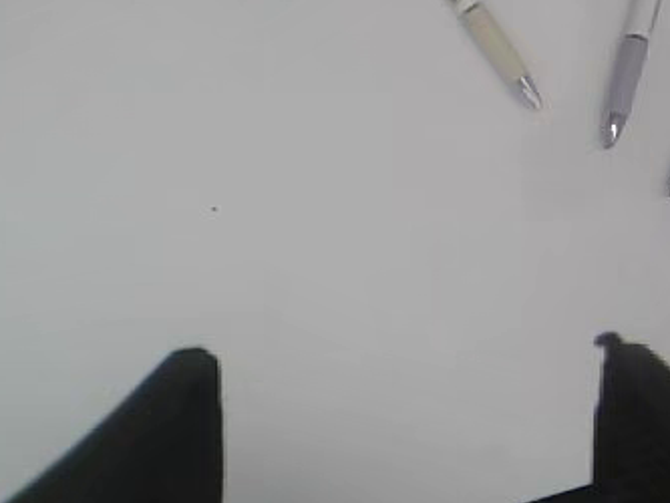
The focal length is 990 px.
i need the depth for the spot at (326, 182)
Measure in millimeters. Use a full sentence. The spot at (326, 182) sits 426 millimetres from the camera.
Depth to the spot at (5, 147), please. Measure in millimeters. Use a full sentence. The range from the camera to the spot at (5, 147) is 411 millimetres.
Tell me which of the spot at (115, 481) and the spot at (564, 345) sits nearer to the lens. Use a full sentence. Comparing the spot at (115, 481) with the spot at (564, 345), the nearer to the camera is the spot at (115, 481).
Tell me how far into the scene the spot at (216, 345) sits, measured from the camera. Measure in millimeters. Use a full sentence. From the lens, the spot at (216, 345) is about 411 millimetres away.
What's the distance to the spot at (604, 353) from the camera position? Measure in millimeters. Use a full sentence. The picture puts the spot at (604, 353) at a depth of 432 millimetres.
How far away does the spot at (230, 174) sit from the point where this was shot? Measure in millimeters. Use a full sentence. The spot at (230, 174) lies at roughly 421 millimetres from the camera.
